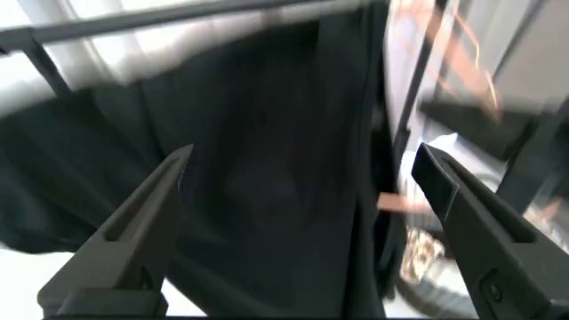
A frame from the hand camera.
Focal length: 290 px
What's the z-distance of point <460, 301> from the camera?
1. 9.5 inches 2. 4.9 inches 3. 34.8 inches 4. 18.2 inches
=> 3. 34.8 inches
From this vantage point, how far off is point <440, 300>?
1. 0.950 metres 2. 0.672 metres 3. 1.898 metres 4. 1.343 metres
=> 1. 0.950 metres
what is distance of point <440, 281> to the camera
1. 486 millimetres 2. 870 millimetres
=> 2. 870 millimetres
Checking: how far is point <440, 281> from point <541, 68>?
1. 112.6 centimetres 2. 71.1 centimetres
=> 1. 112.6 centimetres
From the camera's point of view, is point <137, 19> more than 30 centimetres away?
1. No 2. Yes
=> 2. Yes
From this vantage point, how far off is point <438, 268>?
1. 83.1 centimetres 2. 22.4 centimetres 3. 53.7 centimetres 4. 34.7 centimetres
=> 1. 83.1 centimetres
